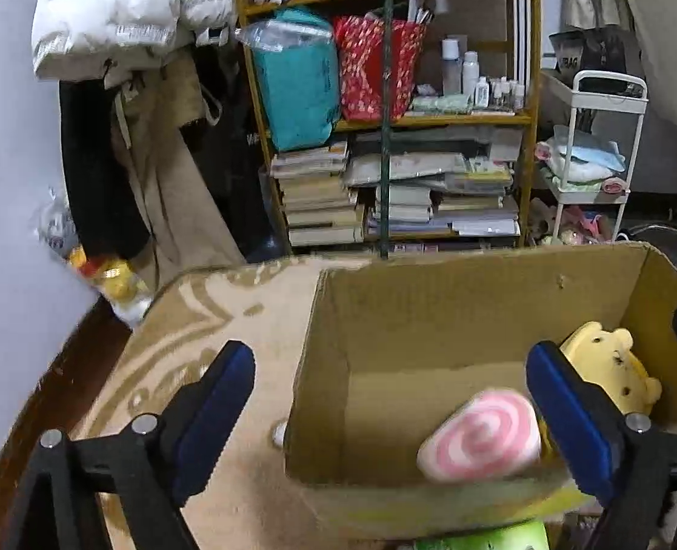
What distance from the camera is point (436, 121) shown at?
2.635ft

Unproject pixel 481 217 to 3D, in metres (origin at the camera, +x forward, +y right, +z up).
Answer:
(0.962, 0.390, 0.156)

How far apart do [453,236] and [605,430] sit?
100.0cm

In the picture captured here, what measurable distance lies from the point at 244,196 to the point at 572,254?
37.38 inches

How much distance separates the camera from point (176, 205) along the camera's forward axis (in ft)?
2.95

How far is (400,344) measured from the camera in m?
0.27

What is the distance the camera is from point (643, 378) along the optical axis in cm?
19.4

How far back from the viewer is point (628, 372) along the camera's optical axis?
0.20 meters

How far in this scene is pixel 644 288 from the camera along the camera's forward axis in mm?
212

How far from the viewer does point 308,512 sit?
0.21 metres

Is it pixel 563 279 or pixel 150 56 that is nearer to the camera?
pixel 563 279

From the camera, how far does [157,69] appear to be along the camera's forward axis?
28.09 inches

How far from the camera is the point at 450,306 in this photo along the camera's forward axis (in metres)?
0.25

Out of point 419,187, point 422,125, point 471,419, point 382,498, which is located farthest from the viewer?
point 419,187

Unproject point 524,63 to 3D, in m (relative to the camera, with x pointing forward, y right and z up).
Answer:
(0.817, 0.500, 0.581)

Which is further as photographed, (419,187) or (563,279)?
(419,187)

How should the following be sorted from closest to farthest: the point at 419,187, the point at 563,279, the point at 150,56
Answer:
the point at 563,279
the point at 150,56
the point at 419,187

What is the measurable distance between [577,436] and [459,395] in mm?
208

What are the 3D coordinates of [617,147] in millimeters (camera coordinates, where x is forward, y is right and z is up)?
(804, 792, 358)

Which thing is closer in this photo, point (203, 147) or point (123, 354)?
point (123, 354)

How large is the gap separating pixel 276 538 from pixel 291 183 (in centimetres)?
83.7

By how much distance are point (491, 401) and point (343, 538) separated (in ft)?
0.41

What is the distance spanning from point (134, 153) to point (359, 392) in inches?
30.93
